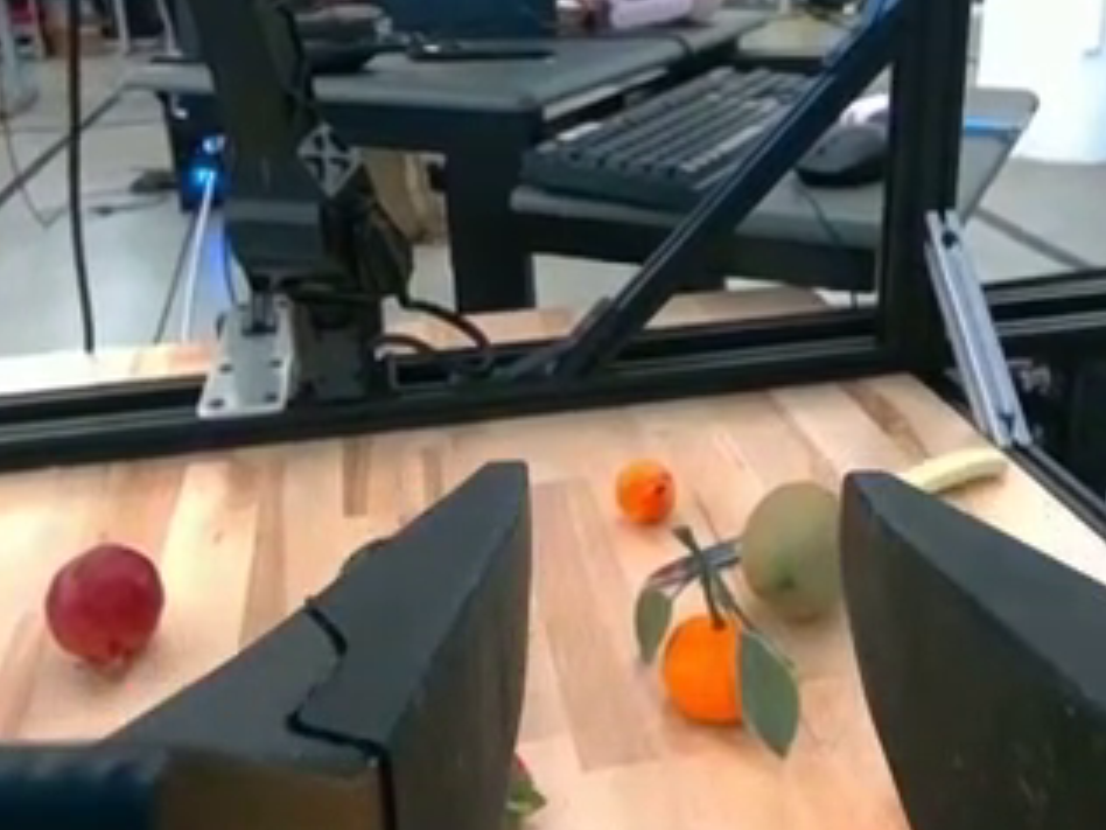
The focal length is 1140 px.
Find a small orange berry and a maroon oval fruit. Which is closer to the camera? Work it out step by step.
Small orange berry: at (649, 481), depth ~ 57.4 cm
Maroon oval fruit: at (103, 597), depth ~ 47.0 cm
Compare the depths: 47.0 < 57.4
Closer: maroon oval fruit
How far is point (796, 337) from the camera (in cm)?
76.1
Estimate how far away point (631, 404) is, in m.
0.704
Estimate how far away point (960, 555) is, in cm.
8.4
